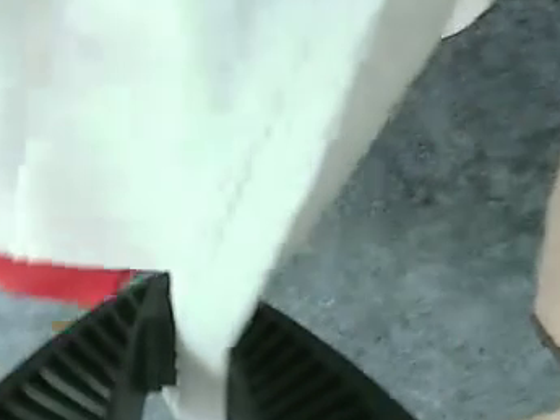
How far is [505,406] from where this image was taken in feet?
0.795

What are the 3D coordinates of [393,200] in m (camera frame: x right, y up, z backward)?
(0.034, 0.003, -0.221)

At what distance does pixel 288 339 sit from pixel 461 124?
11.5 centimetres

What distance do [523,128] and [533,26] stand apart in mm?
28

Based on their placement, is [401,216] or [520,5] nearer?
[520,5]

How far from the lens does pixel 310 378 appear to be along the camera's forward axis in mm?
104

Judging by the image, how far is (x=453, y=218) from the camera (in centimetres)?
21.9

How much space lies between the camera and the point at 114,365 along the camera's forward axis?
4.13 inches

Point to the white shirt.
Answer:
(185, 52)

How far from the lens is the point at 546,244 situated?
0.217 meters

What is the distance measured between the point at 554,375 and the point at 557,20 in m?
0.110

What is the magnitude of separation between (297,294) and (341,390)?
13.9cm

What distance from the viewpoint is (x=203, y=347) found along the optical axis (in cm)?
12.0

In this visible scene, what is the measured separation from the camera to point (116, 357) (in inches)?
4.18

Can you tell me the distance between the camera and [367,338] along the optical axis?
0.242 meters

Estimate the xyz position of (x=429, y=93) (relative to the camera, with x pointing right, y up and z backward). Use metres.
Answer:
(0.041, 0.032, -0.205)
